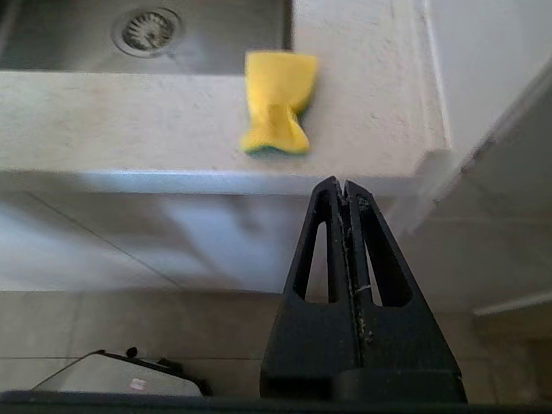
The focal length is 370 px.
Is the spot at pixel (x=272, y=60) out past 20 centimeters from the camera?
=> yes
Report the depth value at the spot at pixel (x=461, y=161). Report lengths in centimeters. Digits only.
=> 26.1
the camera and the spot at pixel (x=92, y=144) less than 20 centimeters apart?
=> no
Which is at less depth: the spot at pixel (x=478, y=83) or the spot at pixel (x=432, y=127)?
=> spot at pixel (x=478, y=83)
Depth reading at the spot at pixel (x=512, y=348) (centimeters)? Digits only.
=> 100.4
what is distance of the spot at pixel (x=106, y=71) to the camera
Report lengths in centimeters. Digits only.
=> 65.8
